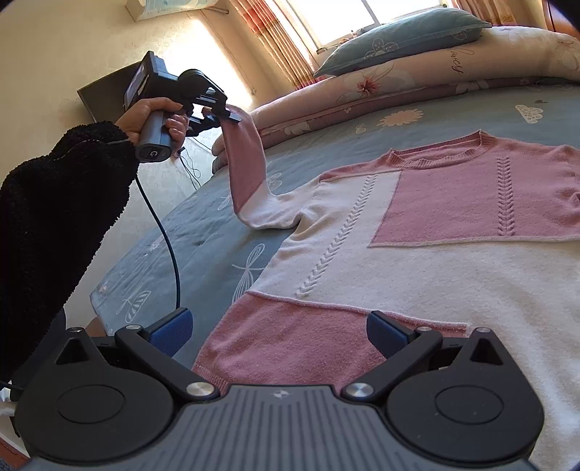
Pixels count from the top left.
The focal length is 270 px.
Find any sweater. Give the pixel, then the depth in mm.
Answer:
[416, 261], 266 millimetres
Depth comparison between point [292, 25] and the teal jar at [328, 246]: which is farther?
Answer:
not found
